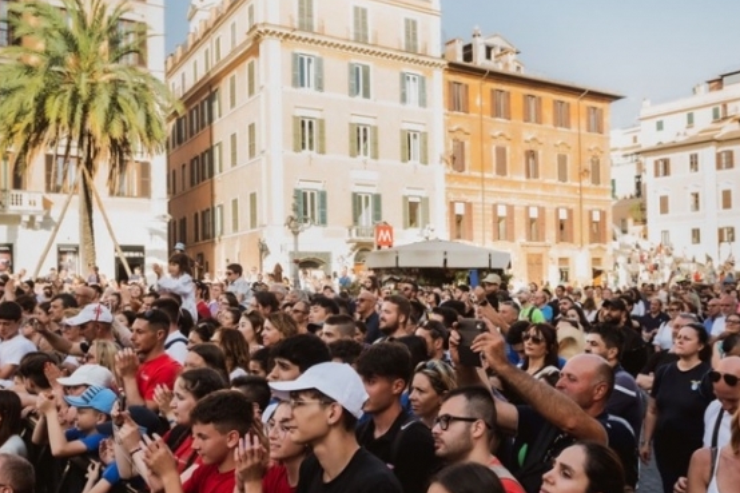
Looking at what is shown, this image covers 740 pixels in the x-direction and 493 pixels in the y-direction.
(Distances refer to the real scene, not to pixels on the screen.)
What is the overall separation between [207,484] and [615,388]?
2.76 meters

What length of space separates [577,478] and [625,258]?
149 ft

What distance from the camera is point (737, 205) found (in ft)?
196

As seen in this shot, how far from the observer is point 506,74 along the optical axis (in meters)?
43.4

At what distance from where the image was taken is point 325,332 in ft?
23.6

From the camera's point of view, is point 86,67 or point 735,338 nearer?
point 735,338

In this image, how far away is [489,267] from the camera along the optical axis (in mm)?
22831

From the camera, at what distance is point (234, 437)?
394 cm

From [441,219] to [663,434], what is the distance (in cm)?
3456

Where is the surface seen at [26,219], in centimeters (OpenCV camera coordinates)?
(-1316, -101, 3256)

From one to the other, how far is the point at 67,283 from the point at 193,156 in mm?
26561

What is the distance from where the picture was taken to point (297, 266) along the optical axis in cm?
3603

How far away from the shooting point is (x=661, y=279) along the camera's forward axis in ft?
148

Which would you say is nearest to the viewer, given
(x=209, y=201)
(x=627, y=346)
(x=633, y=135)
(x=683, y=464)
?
(x=683, y=464)

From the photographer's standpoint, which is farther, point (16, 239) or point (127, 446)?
point (16, 239)

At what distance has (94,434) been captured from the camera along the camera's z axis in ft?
16.7

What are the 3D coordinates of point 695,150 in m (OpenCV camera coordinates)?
(24.12, -7.13, 61.48)

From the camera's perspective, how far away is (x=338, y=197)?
125 ft

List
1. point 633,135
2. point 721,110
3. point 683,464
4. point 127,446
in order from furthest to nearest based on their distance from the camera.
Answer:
point 633,135 > point 721,110 > point 683,464 > point 127,446

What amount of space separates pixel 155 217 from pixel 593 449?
3351cm

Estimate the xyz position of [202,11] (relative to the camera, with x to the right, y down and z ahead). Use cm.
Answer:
(-988, -1387, 5038)

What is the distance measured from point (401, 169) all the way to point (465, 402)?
36234 mm

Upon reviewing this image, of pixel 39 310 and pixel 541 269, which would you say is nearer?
pixel 39 310
